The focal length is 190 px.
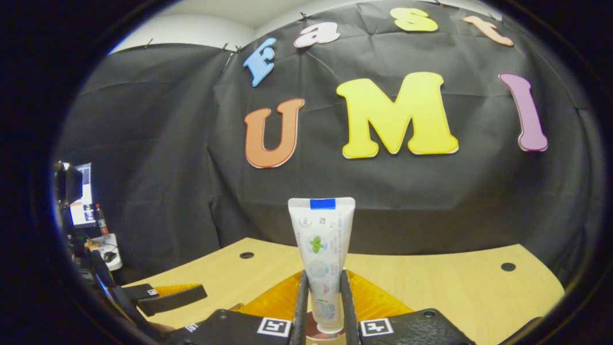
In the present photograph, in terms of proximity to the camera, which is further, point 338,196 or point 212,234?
point 212,234

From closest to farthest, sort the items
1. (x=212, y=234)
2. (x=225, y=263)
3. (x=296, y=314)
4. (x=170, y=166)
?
(x=296, y=314)
(x=225, y=263)
(x=170, y=166)
(x=212, y=234)

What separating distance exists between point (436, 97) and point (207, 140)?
1.11 m

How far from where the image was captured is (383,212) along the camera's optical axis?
481 mm

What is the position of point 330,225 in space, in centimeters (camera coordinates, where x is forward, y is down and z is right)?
(10.8, 3.6, 1.4)

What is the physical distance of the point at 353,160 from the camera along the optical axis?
550mm

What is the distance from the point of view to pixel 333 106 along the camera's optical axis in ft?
2.00

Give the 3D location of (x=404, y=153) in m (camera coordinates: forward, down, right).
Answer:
(0.471, -0.067, 0.274)

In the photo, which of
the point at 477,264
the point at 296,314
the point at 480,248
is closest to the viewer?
the point at 296,314

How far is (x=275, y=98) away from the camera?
76.3 centimetres

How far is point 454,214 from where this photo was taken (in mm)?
374

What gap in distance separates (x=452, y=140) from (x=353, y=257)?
0.49 metres

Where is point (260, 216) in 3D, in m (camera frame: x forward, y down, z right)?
(0.708, 0.197, -0.186)

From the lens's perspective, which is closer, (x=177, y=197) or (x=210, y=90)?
(x=177, y=197)

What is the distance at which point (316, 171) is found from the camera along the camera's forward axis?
607 mm

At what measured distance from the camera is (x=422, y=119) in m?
0.44

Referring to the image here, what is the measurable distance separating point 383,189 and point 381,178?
36 millimetres

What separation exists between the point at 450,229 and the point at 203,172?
1.15m

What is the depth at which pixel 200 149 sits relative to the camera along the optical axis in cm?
93.3

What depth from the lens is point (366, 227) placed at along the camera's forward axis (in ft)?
1.66

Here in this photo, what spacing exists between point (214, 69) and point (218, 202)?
1023 mm

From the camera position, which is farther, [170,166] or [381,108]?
[170,166]

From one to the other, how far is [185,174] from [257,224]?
52.3cm
